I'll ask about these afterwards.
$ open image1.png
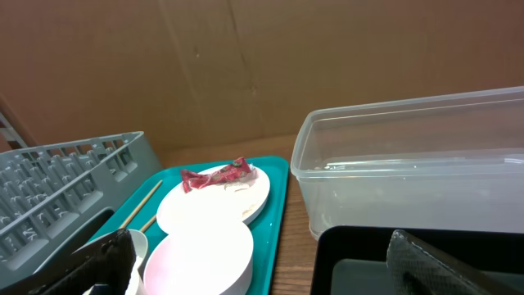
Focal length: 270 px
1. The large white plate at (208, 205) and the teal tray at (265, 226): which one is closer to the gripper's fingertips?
The teal tray
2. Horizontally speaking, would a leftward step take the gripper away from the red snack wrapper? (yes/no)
No
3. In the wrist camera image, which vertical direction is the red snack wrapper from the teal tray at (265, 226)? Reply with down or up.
Up
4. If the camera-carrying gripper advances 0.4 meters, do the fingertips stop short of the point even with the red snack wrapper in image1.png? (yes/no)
No
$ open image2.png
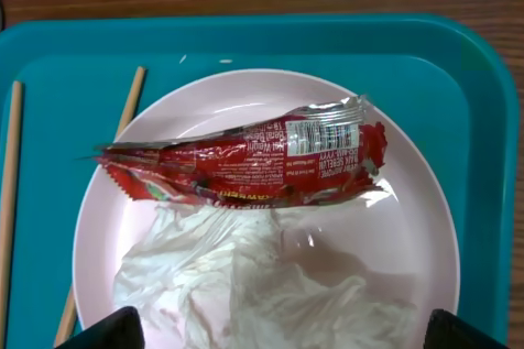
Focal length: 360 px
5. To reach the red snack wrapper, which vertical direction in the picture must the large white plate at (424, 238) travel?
Up
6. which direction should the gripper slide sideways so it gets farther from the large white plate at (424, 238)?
Left
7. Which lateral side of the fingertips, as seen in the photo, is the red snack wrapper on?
Left
